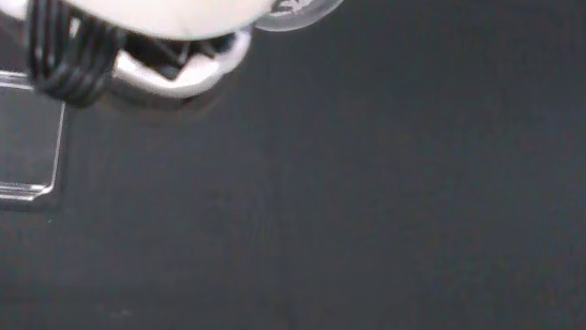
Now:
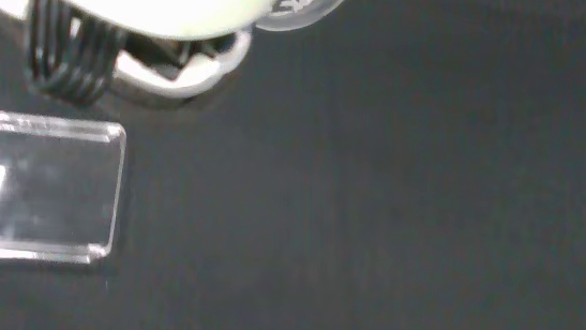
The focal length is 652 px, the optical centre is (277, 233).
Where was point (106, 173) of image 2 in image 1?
[47, 120]
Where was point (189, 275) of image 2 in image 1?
[128, 213]
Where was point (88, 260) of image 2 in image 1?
[30, 198]
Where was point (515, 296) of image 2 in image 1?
[428, 232]
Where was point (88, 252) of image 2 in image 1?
[31, 191]
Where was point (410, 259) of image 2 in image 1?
[334, 200]
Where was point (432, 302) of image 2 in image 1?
[353, 237]
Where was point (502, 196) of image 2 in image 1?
[418, 147]
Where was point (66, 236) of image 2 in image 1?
[9, 176]
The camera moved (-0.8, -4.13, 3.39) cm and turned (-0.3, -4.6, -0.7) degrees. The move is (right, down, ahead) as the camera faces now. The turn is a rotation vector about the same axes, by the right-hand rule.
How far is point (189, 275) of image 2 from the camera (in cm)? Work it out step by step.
In image 1: (128, 213)
Lens distortion: small
With the camera's turn undone = (128, 213) rotated by (0.3, 4.6, 0.7) degrees = (182, 208)
Disparity in y = 208 - 275 = -67 px
Pixels from centre = 208 - 233 = -25 px
Depth = (focal length · move down - pixels from centre · move ahead) / disparity = (652 · (-4.13) - (-25) · 3.39) / (-67) = (-2692.76 - (-84.75)) / (-67) = -2608.01 / (-67) = 38.9 cm
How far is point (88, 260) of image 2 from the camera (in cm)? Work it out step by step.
In image 1: (30, 198)
Lens distortion: small
With the camera's turn undone = (30, 198) rotated by (0.3, 4.6, 0.7) degrees = (89, 193)
Disparity in y = 193 - 260 = -67 px
Pixels from centre = 193 - 233 = -40 px
Depth = (focal length · move down - pixels from centre · move ahead) / disparity = (652 · (-4.13) - (-40) · 3.39) / (-67) = (-2692.76 - (-135.6)) / (-67) = -2557.16 / (-67) = 38.2 cm
